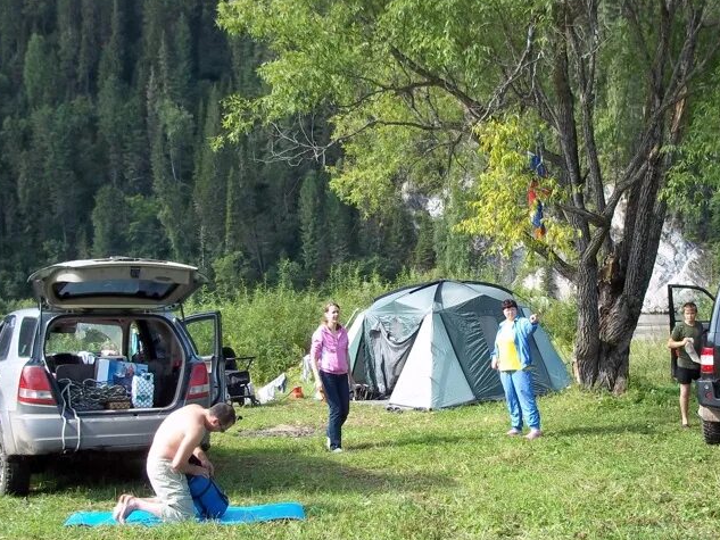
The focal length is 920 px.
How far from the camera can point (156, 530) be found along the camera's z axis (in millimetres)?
5906

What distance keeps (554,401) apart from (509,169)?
10.8ft

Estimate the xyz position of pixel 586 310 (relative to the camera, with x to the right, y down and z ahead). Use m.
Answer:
(3.08, 0.56, 12.30)

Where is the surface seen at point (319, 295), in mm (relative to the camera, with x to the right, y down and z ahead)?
(-1058, 658, 24007)

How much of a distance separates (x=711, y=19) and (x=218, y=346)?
7.77m

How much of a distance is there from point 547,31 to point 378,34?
7.10 ft

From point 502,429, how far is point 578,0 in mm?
5260

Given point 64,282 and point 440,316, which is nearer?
point 64,282

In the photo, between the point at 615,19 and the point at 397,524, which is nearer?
the point at 397,524

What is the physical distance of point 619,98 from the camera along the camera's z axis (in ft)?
43.4

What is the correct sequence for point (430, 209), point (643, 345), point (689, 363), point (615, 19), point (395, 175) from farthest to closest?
point (430, 209) → point (643, 345) → point (395, 175) → point (615, 19) → point (689, 363)

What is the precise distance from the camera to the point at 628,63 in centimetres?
1274

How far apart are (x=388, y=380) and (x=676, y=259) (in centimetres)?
4847

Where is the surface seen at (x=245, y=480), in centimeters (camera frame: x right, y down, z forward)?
(-99, 183, 796)

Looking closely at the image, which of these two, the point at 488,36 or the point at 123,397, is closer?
the point at 123,397

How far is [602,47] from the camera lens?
493 inches

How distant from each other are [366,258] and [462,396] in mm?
62477

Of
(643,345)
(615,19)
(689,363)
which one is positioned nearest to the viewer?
(689,363)

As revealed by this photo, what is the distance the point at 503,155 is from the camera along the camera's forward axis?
11.0 meters

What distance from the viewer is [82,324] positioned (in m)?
8.29

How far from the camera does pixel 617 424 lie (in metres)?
10.6

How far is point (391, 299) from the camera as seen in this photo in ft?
50.6

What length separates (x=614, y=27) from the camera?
12.4 meters
